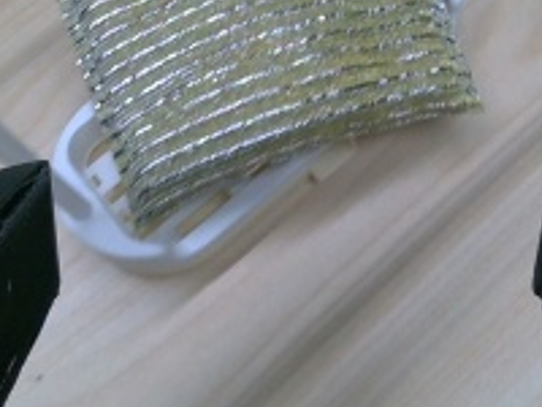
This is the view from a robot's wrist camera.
please estimate depth for point x=434, y=120
1: 214 mm
2: 108 mm
1

From the viewpoint of this shot, is point x=172, y=231 under 100 mm away?
1: No
2: Yes
1

Camera distance of point x=9, y=212?
1: 150 mm
2: 79 mm
3: 42 mm
4: 22 mm
2

I need the actual distance from point x=456, y=71 to point x=193, y=221, not the on-screen one.
1: 145 mm
2: 98 mm
3: 216 mm
2

How far away does point x=456, y=71 sit from the point where this was shot?
1: 116 mm
2: 187 mm
3: 304 mm
4: 71 mm
2

